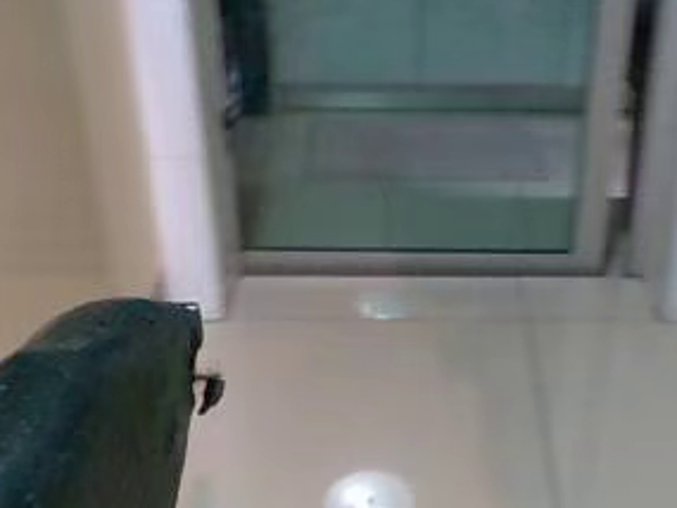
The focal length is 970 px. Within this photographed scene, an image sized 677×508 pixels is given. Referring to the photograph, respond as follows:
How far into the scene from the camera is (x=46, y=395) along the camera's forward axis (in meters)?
0.074

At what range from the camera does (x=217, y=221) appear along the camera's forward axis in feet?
4.460

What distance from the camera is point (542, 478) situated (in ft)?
3.557

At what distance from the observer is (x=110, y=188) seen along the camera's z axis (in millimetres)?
1166

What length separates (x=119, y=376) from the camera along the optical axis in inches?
3.16

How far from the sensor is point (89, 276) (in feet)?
3.649

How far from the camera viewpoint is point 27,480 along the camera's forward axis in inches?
2.64

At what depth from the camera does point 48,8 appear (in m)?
0.992
